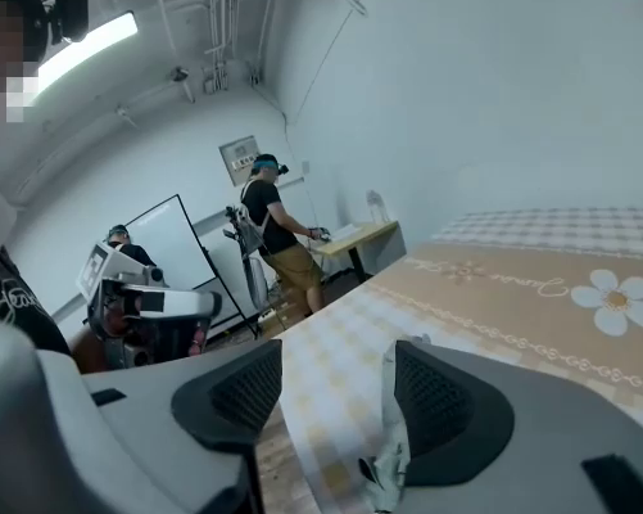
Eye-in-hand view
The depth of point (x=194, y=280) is 1.730 m.
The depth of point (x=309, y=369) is 0.371 m.
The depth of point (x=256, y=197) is 1.168 m.
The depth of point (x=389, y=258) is 1.727 m.
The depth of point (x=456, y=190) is 0.835 m.
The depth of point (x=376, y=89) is 0.898 m.
